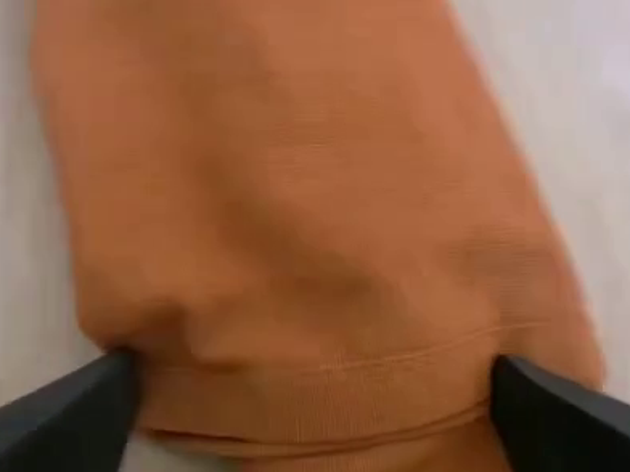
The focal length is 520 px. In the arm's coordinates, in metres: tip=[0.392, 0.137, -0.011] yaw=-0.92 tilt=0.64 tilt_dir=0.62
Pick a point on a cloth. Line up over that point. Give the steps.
Cloth: at (320, 256)
Spot straight below the gripper: (320, 372)
Gap right in the picture ≈ -0.001 m
Gap up in the picture ≈ 0.021 m
Picture right, in the arm's axes = (cos(yaw), sin(yaw)) = (cos(-0.92), sin(-0.92)) = (0.606, -0.796)
Picture up, in the arm's axes = (-sin(yaw), cos(yaw)) = (0.796, 0.606)
Move = gap right × picture right + gap up × picture up = -0.001 × (0.606, -0.796) + 0.021 × (0.796, 0.606) = (0.016, 0.014) m
Goal = tip + move = (0.392, 0.137) + (0.016, 0.014) = (0.408, 0.151) m
Length of the move = √(0.016² + 0.014²) = 0.021 m
Lined up already (within 0.02 m)? 0.021 ≥ 0.02, so no
